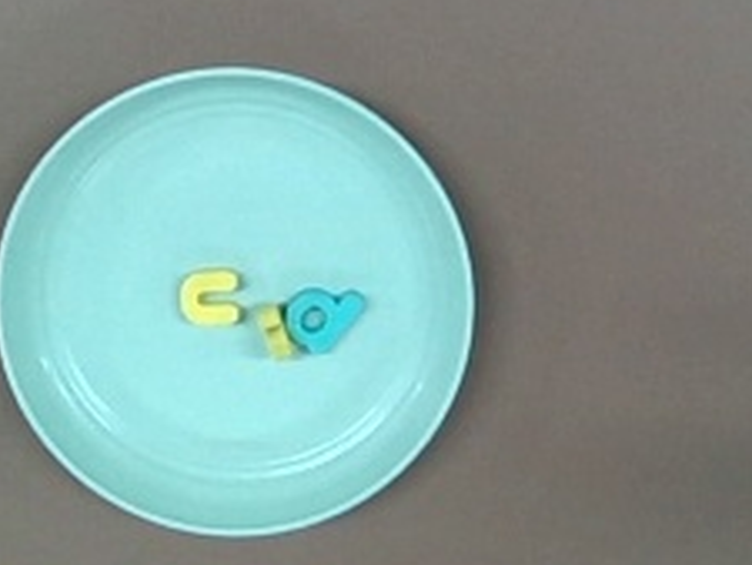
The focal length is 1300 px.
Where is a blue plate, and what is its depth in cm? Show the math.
Pixel: (245, 172)
Endpoints: (233, 68), (233, 533)
Size in pixels = 533 − 68 = 465 px
True size ≈ 19.8 cm
Depth = focal length × true size ÷ size in pixels = 1300 × 19.8 ÷ 465 = 55.4 cm
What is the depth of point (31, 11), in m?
0.545
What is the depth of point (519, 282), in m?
0.558
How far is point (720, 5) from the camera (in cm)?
54.4
